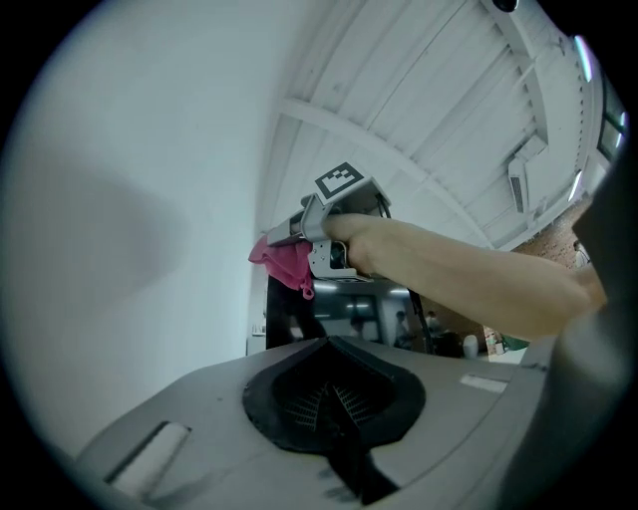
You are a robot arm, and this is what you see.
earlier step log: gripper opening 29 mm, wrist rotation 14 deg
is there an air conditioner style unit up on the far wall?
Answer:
yes, a white one
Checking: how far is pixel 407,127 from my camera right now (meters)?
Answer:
1.00 m
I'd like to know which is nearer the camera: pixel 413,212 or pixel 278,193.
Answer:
pixel 278,193
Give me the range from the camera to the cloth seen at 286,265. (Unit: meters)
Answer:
0.22 m
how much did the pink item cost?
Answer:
Can't tell its price from a photo.
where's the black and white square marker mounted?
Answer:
It's on top of the grey handheld device the person is gripping.
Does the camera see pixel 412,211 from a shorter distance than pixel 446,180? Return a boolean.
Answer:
false
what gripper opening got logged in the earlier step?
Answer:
The logged gripper opening was 29 mm.
